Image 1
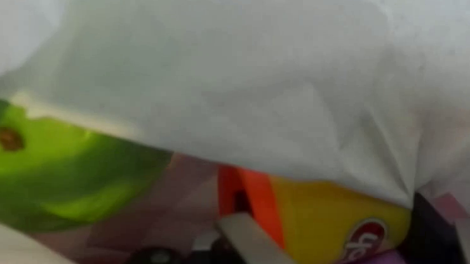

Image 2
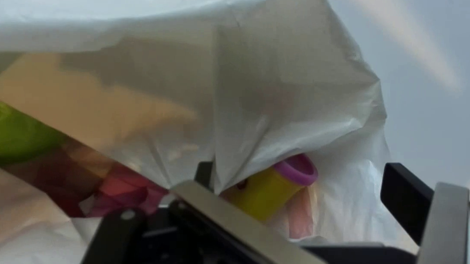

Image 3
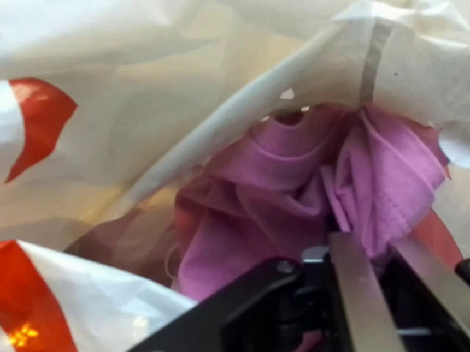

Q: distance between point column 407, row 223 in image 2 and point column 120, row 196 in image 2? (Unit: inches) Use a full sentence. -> Point column 120, row 196 in image 2 lies at a distance from point column 407, row 223 in image 2 of about 7.5 in.
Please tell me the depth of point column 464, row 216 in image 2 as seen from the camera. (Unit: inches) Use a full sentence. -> Looking through the camera, point column 464, row 216 in image 2 is about 4.1 in away.
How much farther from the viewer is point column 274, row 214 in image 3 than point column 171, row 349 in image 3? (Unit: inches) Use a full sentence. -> The additional distance from the camera to point column 274, row 214 in image 3, beyond point column 171, row 349 in image 3, is 2.7 in.
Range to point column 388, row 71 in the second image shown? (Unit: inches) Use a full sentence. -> Measured from the camera, point column 388, row 71 in the second image shown is 9.3 in away.
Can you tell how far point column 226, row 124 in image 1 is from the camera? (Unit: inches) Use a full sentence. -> Point column 226, row 124 in image 1 lies at roughly 4.9 in from the camera.
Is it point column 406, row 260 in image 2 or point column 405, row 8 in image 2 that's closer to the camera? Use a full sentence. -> In the depth comparison of point column 406, row 260 in image 2 and point column 405, row 8 in image 2, the closer one is point column 406, row 260 in image 2.
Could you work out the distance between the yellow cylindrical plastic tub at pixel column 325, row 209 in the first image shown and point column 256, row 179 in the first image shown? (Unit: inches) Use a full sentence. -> Taking depth into account, the yellow cylindrical plastic tub at pixel column 325, row 209 in the first image shown and point column 256, row 179 in the first image shown are 0.9 in apart.
